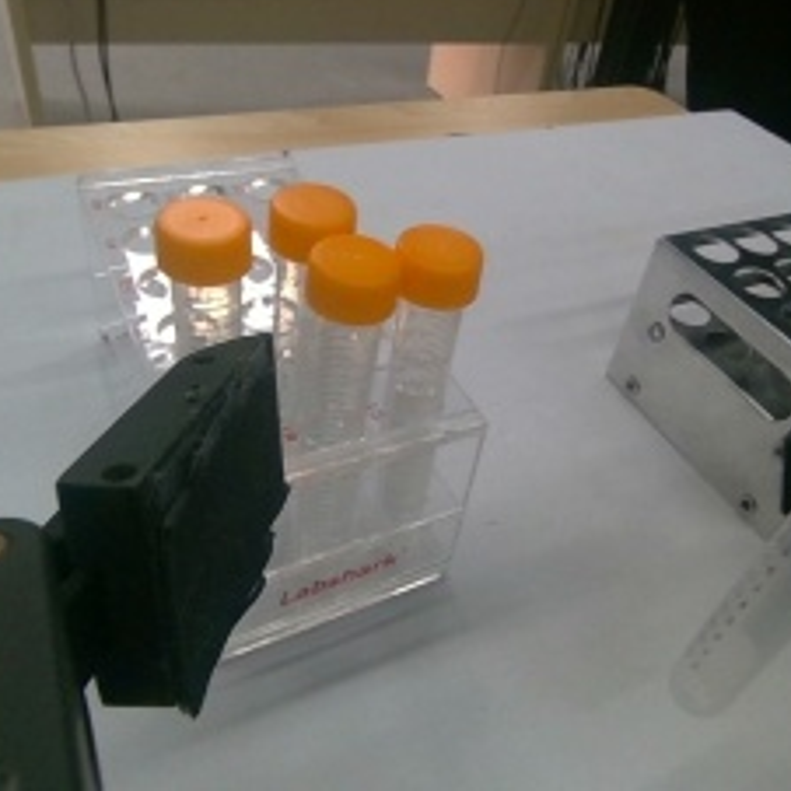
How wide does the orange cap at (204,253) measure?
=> About 2.0 cm across.
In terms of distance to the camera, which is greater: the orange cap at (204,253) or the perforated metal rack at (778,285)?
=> The more distant is the perforated metal rack.
